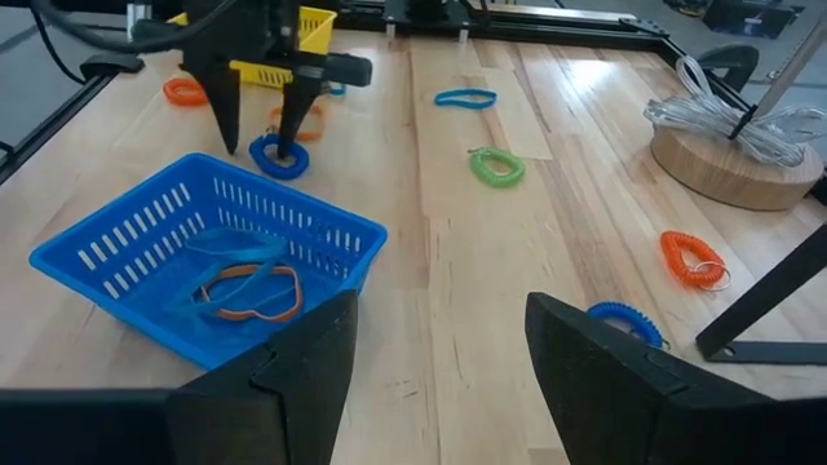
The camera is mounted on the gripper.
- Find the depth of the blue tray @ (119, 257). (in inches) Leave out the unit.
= 9.9
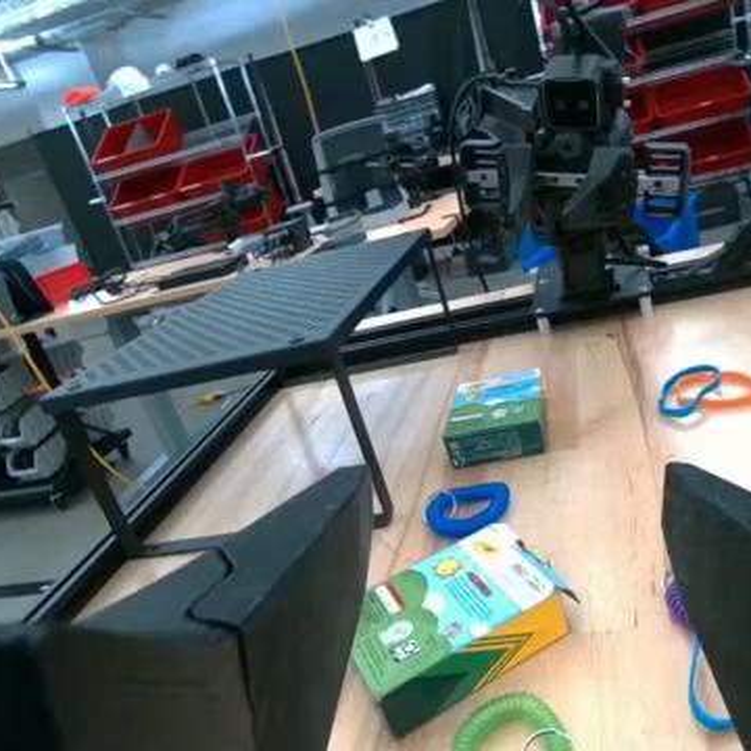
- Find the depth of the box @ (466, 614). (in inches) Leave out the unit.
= 12.5
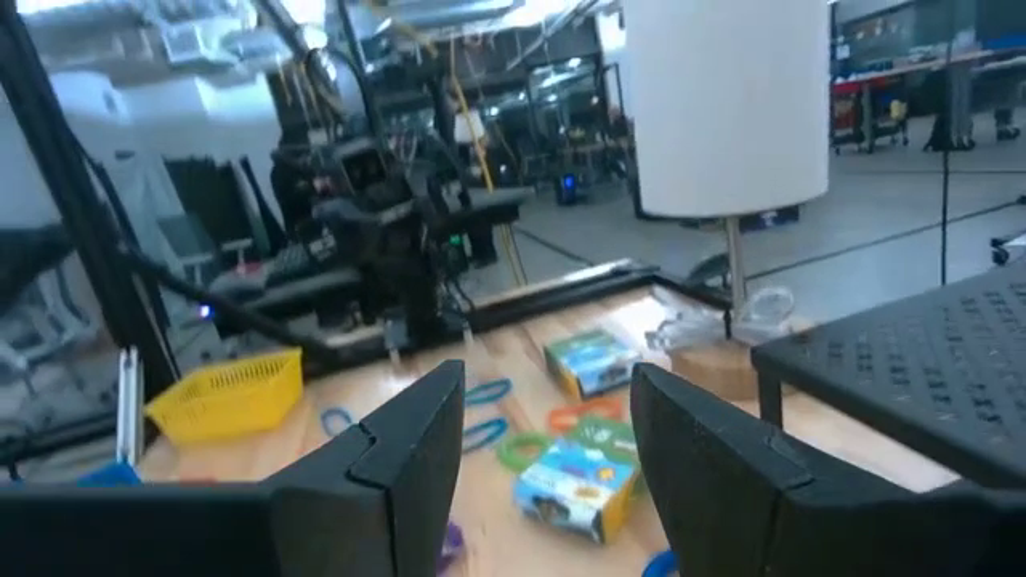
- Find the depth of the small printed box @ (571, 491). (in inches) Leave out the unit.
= 13.9
